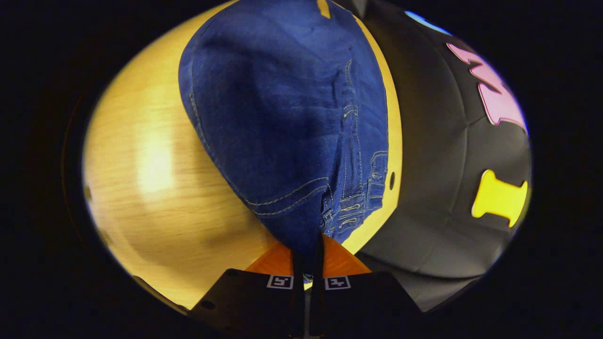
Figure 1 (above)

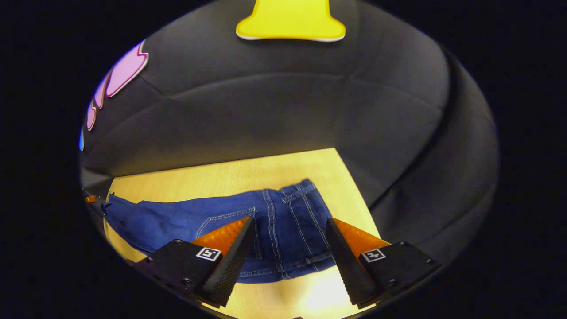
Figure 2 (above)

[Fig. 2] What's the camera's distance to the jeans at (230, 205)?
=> 240 mm.
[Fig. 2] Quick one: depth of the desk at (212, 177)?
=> 333 mm.
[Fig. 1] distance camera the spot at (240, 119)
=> 77 mm.
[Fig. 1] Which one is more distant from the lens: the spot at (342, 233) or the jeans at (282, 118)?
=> The spot at (342, 233).
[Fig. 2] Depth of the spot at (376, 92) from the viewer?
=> 205 mm.
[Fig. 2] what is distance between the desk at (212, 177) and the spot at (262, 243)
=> 238 mm.
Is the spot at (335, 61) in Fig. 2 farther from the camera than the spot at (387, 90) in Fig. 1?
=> No.
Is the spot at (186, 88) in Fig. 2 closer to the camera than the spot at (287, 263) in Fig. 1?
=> No.
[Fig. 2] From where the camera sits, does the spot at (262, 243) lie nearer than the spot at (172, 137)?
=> Yes.
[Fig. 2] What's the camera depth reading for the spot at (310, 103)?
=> 235 mm.
